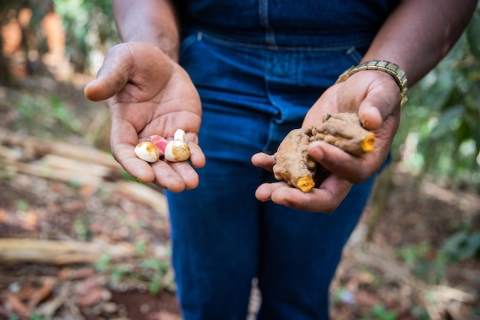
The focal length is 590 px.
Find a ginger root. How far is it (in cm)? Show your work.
Position in the image: (326, 132)
Opposite edges: (273, 171), (361, 125)
Span in the image = √((361 - 273)² + (171 - 125)²) = 99 px
Physical span ≈ 10.6 cm
Distance from the camera = focal length · physical span / span in the image = 590 · 10.6 / 99 = 63.2 cm
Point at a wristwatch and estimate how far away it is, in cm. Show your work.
Position in the image: (380, 67)
Opposite edges: (345, 70), (406, 80)
Span in the image = √((406 - 345)² + (80 - 70)²) = 62 px
Physical span ≈ 6.8 cm
Distance from the camera = focal length · physical span / span in the image = 590 · 6.8 / 62 = 64.7 cm
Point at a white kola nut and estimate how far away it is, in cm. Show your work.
Position in the image: (177, 148)
Opposite edges: (173, 161), (182, 130)
Span in the image = √((182 - 173)² + (161 - 130)²) = 32 px
Physical span ≈ 3.6 cm
Distance from the camera = focal length · physical span / span in the image = 590 · 3.6 / 32 = 66.4 cm
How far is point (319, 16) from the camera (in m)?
0.69
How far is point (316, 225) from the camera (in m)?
0.73
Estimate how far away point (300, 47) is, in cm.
70.4
